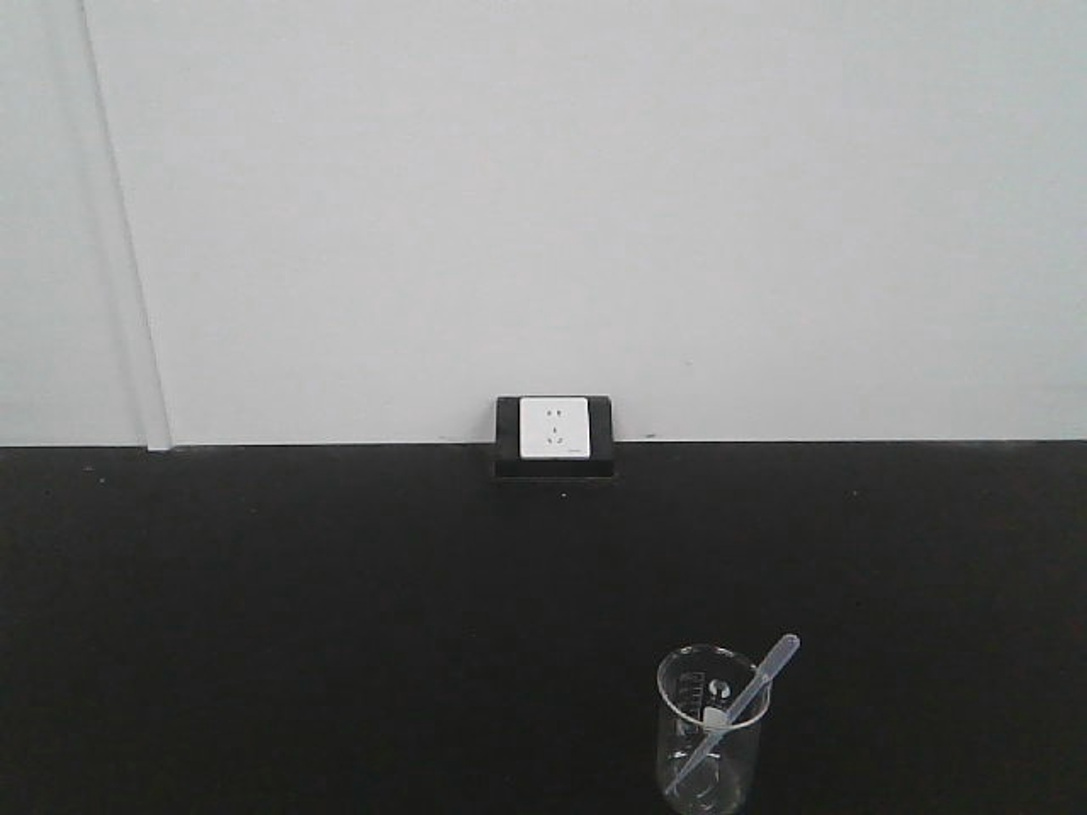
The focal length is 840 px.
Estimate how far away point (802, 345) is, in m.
1.06
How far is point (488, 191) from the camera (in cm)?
96.9
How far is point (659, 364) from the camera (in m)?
1.06
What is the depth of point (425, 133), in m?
0.94
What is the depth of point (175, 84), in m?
0.92
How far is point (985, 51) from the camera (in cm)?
91.5
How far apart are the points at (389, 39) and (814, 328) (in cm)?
60.5
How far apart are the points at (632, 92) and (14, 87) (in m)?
0.67
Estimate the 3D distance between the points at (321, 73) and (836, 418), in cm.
76.2
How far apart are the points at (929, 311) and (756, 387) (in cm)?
23.3
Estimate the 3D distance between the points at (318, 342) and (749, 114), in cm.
57.8
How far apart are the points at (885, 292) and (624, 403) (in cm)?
35.2
